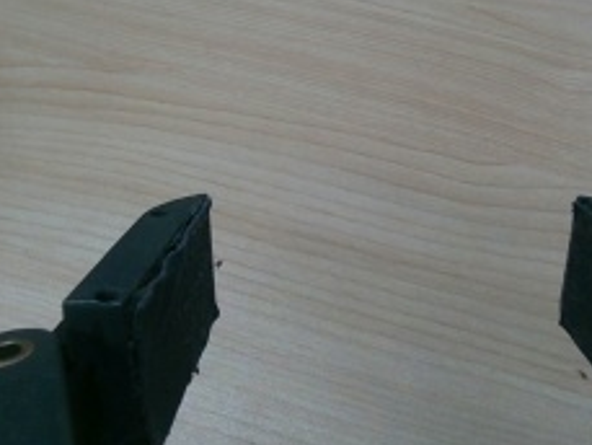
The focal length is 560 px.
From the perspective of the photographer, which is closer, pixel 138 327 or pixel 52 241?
pixel 138 327

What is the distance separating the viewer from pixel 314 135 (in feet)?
0.675

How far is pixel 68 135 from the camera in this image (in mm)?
217

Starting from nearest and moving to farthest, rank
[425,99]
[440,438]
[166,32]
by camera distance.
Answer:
[440,438]
[425,99]
[166,32]

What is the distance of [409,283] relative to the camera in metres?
0.163

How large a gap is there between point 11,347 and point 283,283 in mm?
103

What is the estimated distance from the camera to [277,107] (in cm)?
21.7

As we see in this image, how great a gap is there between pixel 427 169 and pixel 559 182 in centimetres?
4.4

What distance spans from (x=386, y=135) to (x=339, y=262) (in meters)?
0.057

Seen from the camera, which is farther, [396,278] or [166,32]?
[166,32]

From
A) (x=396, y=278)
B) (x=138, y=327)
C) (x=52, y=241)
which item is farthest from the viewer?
(x=52, y=241)

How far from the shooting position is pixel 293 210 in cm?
18.5

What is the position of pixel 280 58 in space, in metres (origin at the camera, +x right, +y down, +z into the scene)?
(-0.006, -0.070, 0.237)

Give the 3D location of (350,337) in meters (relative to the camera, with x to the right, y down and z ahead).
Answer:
(0.015, 0.031, 0.155)

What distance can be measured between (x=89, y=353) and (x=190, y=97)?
0.171 meters

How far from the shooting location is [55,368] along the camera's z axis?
0.064m

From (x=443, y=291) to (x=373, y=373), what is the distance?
0.032 metres

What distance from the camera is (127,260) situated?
0.079 m

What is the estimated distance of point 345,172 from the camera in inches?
7.62

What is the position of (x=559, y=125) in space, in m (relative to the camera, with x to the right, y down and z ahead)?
(0.097, -0.036, 0.197)

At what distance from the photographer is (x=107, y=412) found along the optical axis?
7.2 centimetres

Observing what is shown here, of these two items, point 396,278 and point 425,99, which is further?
point 425,99
